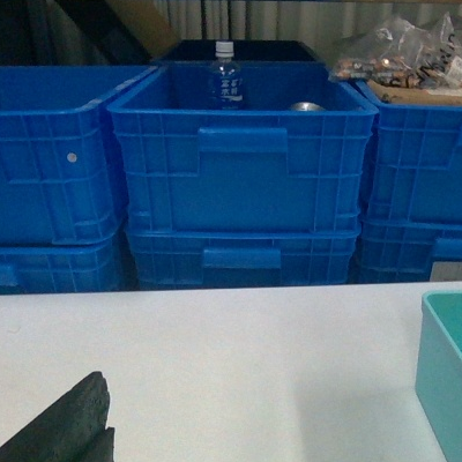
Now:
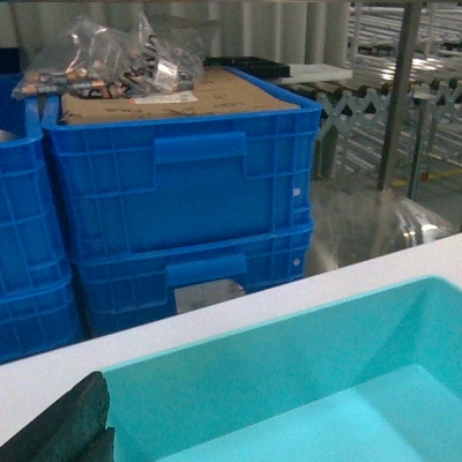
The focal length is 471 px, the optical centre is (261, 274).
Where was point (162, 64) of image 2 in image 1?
[456, 60]
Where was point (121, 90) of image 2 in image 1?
[417, 81]
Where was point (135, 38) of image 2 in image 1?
[435, 36]
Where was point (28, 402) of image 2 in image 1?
[329, 317]
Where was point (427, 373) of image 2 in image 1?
out of view
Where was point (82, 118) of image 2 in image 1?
[404, 100]
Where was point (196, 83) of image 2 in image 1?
out of view
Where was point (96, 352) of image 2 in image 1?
[377, 295]
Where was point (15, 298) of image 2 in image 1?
[320, 237]
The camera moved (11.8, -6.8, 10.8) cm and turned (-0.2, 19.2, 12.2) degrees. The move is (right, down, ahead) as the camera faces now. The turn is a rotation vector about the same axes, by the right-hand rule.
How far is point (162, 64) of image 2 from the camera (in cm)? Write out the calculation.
Same point in image 1: (456, 60)
Lens distortion: small
Corrected for the turn = (456, 60) rotated by (0.2, -19.2, -12.2) degrees = (244, 53)
Parallax in x = 244 - 162 = 82 px
Pixels from centre = 244 - 261 = -17 px
Depth = (focal length · move right - pixels from centre · move ahead) / parallax = (471 · 11.8 - (-17) · 10.8) / 82 = (5557.8 - (-183.6)) / 82 = 5741.4 / 82 = 70.0 cm
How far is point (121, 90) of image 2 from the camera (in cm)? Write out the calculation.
Same point in image 1: (417, 81)
Lens distortion: small
Corrected for the turn = (417, 81) rotated by (0.2, -19.2, -12.2) degrees = (213, 75)
Parallax in x = 213 - 121 = 92 px
Pixels from centre = 213 - 261 = -48 px
Depth = (focal length · move right - pixels from centre · move ahead) / parallax = (471 · 11.8 - (-48) · 10.8) / 92 = (5557.8 - (-518.4)) / 92 = 6076.2 / 92 = 66.0 cm
